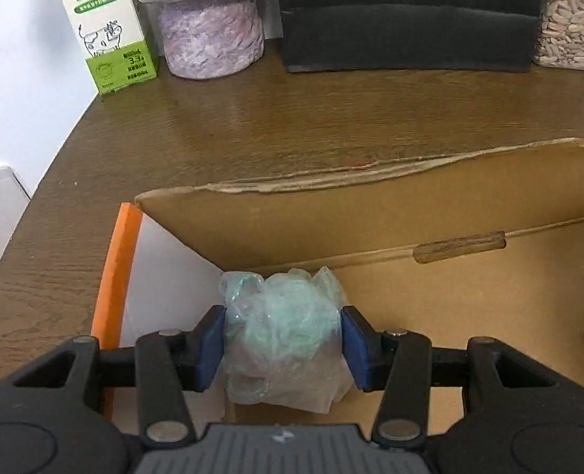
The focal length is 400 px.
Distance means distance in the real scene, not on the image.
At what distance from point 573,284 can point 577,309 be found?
0.017 meters

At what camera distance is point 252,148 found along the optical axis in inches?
11.81

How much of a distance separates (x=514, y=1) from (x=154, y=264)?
37.6 centimetres

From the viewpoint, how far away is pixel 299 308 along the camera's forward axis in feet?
0.469

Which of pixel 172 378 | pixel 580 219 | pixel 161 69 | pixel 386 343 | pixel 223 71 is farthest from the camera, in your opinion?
pixel 161 69

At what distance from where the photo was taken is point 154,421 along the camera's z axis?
2.49 inches

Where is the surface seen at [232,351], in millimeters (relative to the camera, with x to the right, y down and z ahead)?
(-21, 42, 139)

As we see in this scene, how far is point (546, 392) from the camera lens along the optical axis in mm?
64

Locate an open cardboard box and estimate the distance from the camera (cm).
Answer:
[394,203], 18.5 cm

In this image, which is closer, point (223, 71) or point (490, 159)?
point (490, 159)

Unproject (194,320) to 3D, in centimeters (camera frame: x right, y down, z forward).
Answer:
(-4.3, 3.8, 17.1)

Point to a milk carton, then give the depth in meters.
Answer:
[97,7], 0.321 meters

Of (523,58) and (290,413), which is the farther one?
(523,58)

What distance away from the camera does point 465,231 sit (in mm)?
208

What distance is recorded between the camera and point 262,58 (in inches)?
15.52

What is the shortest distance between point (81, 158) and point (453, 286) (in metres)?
0.322

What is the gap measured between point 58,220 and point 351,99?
26.5 centimetres

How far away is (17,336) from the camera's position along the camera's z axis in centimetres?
21.1

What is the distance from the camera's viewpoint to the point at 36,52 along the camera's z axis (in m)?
0.451
